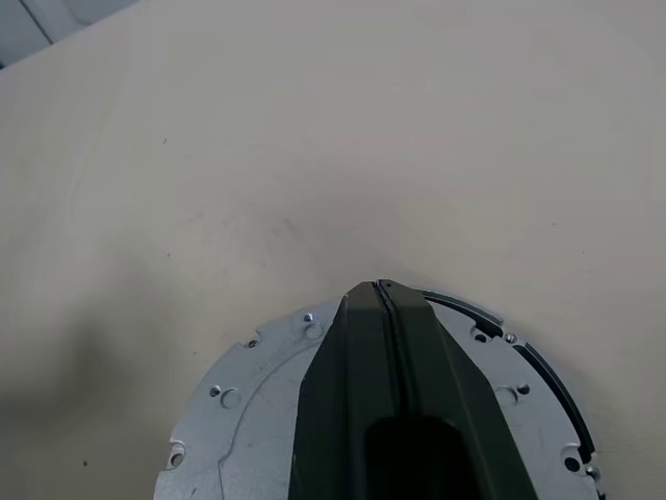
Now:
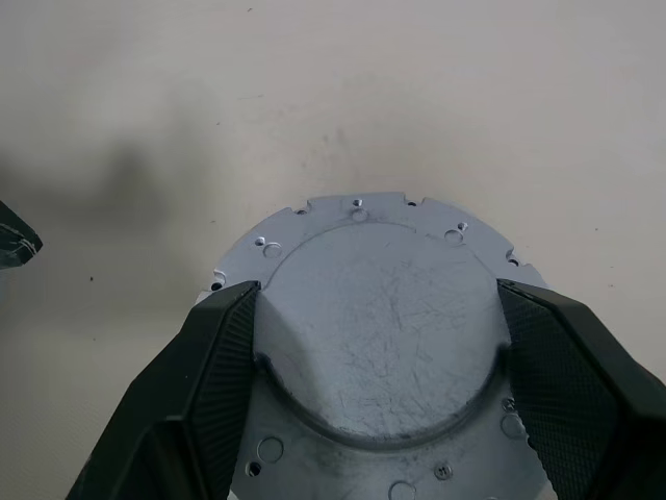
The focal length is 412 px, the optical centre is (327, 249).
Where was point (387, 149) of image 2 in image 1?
[335, 229]
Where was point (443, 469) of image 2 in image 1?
out of view
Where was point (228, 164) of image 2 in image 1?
[187, 294]
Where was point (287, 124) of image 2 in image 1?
[234, 236]
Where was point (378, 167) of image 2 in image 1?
[332, 249]
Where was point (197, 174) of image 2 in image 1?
[159, 315]
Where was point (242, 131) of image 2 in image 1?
[193, 257]
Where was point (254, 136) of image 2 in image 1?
[206, 259]
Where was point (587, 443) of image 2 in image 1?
on the gripper
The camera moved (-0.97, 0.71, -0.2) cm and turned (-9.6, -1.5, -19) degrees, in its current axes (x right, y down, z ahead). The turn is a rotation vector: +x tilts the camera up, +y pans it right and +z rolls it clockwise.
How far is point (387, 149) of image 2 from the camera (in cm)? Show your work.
Match in image 1: (335, 229)
Lens distortion: small
Without the rotation = (335, 229) rotated by (9.6, 1.5, 19) degrees = (364, 165)
Disparity in x = 364 − 387 = -23 px
Pixels from centre = 364 − 327 = 37 px
Depth = (focal length × move right − pixels from centre × move ahead) / disparity = (412 × (-0.97) − 37 × (-0.2)) / (-23) = (-399.64 − (-7.4)) / (-23) = -392.24 / (-23) = 17.1 cm
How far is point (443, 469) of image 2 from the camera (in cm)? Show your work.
Match in image 1: out of view, so can't triangulate
Depth ≈ 7.7 cm
